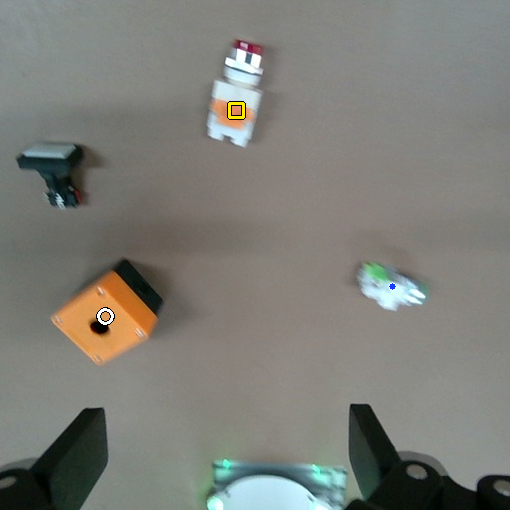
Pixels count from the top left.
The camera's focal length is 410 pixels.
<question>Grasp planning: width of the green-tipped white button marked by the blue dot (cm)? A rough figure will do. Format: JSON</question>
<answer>{"value_cm": 4}</answer>
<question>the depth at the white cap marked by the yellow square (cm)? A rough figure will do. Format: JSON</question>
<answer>{"value_cm": 35}</answer>
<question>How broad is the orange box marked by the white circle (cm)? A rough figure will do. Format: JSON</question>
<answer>{"value_cm": 10}</answer>
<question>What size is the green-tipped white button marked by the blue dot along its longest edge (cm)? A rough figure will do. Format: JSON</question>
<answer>{"value_cm": 7}</answer>
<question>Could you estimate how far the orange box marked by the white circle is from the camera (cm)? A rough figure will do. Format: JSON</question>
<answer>{"value_cm": 42}</answer>
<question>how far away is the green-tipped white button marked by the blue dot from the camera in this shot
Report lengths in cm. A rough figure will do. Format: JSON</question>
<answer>{"value_cm": 41}</answer>
